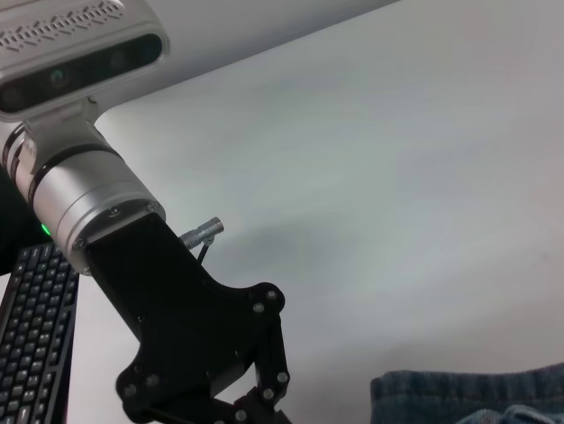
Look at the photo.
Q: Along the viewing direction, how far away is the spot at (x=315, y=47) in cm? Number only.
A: 59.0
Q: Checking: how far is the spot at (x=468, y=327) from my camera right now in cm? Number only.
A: 35.0
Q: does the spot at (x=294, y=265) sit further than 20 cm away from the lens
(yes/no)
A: Yes.
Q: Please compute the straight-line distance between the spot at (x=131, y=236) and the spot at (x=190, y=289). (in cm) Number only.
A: 4.4
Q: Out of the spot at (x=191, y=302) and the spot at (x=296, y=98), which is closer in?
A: spot at (x=191, y=302)
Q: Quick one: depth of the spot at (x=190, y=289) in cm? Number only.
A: 26.1
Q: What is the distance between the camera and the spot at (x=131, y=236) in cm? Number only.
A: 27.9
